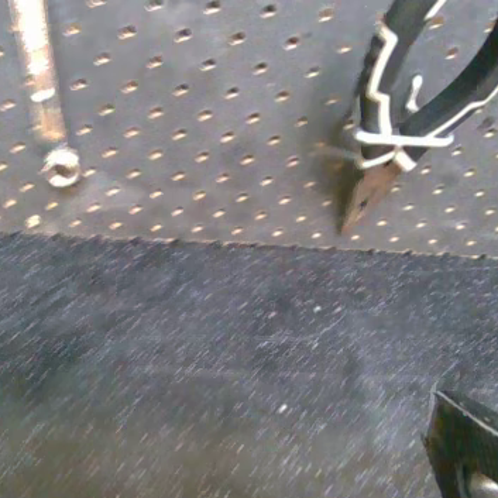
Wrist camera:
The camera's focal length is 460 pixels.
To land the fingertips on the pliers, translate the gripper 85 millimeters right, 31 millimeters up and 152 millimeters forward.
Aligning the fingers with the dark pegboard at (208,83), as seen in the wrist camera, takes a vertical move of 49 millimeters up.
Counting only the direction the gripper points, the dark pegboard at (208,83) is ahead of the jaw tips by 173 millimeters.
